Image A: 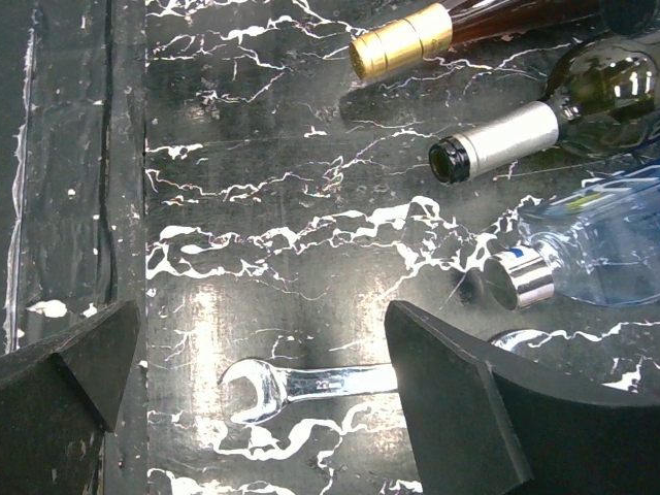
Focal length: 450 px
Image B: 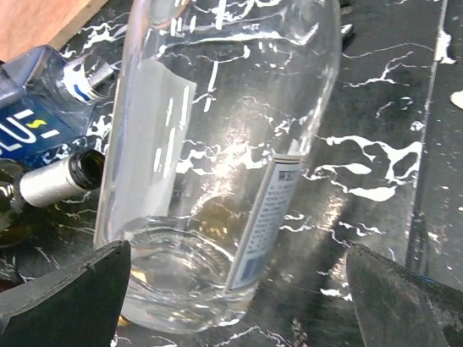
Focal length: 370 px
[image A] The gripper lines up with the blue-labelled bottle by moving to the right.
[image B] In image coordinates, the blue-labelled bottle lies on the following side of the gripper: left.
